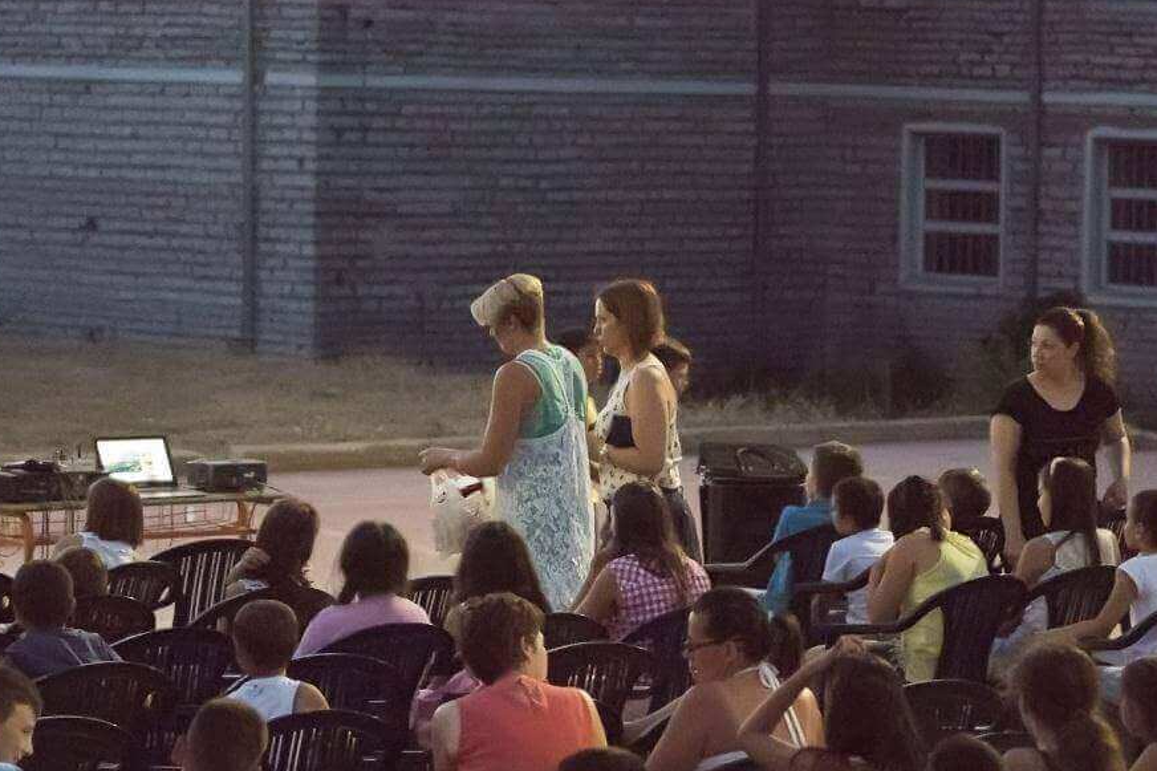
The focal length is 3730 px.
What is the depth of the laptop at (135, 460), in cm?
1764.1
